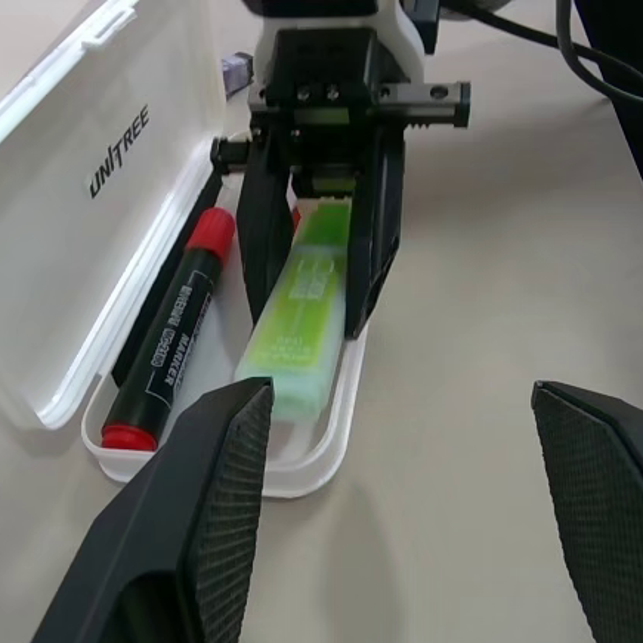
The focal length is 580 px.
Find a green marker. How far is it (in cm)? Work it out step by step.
Position in the image: (299, 315)
Edge pixels: (269, 300), (345, 319)
Size in pixels = sqrt((345 - 269)^2 + (319 - 300)^2) = 78 px
Actual size ≈ 2.4 cm
Distance from the camera = focal length * actual size / size in pixels = 580 * 2.4 / 78 = 17.8 cm
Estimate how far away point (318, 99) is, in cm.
18.3
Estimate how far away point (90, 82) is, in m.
0.163
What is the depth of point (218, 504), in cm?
6.9
